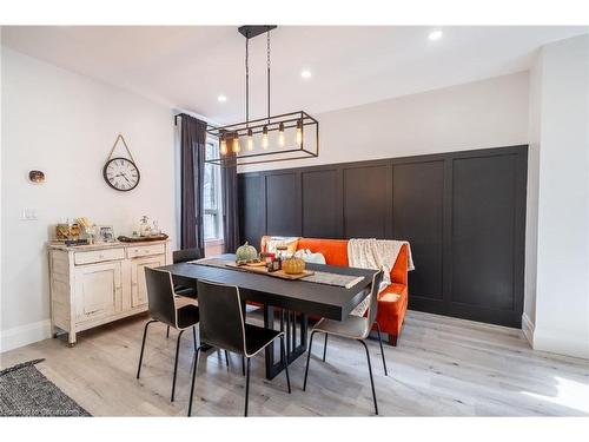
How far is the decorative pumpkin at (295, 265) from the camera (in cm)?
214.5
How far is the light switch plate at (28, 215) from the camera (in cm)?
268.8
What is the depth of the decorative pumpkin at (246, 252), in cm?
260.7
